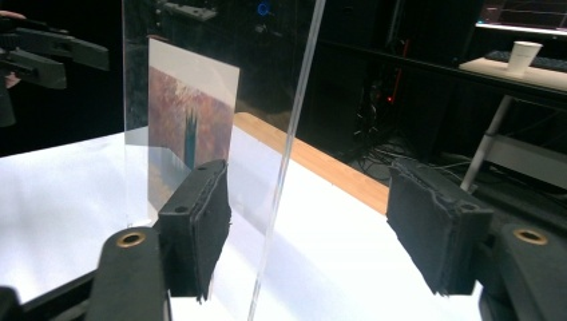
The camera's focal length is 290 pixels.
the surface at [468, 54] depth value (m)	1.441
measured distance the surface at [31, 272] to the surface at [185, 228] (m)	0.372
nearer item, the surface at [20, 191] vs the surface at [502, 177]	surface at [20, 191]
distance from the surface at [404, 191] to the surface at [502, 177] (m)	2.151
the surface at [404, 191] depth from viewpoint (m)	0.091
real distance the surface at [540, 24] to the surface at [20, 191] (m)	1.801
